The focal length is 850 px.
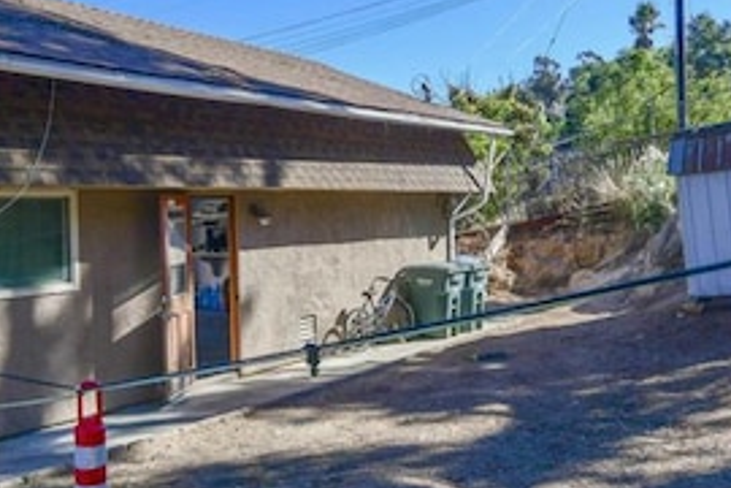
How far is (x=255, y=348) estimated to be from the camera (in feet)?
32.8

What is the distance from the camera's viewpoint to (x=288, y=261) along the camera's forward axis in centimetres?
1040

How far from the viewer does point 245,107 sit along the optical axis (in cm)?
911

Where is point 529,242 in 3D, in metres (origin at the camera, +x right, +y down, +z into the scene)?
(3.35, -0.05, 17.52)

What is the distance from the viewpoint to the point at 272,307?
1018 centimetres

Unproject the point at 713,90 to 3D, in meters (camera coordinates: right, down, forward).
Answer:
(7.96, -3.53, 19.56)

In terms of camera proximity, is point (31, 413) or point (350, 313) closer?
point (31, 413)

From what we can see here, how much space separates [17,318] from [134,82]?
2.24 metres

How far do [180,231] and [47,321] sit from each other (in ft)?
6.03

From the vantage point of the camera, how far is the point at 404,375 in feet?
29.7

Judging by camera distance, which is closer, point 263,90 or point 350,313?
point 263,90

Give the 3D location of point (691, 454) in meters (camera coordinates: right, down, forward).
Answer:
(2.11, 1.35, 5.59)

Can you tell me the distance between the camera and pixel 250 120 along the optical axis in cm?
920

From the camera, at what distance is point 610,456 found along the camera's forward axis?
564 cm

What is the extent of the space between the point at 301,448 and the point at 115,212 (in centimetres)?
319

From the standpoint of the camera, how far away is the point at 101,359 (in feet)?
26.0

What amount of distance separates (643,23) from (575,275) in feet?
109

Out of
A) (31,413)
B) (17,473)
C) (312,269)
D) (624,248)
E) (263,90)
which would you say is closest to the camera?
(17,473)

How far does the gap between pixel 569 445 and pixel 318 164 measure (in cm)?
529

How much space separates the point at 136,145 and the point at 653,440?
5036 millimetres

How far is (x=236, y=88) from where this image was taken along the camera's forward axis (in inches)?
329

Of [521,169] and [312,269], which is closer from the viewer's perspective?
[312,269]

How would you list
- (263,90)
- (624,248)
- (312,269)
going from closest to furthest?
(263,90), (312,269), (624,248)
